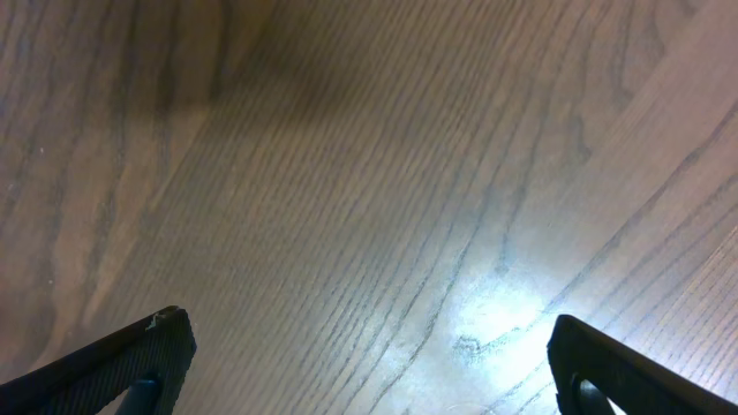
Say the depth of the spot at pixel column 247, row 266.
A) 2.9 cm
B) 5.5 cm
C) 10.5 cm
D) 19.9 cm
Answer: D
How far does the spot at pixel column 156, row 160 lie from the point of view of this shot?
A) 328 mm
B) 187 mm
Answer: B
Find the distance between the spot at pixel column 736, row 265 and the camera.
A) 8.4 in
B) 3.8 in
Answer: A
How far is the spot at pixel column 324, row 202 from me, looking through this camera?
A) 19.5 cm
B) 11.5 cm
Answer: A
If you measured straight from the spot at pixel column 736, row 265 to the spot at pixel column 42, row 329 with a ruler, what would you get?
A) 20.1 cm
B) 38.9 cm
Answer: B
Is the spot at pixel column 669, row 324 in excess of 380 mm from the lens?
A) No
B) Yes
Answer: A
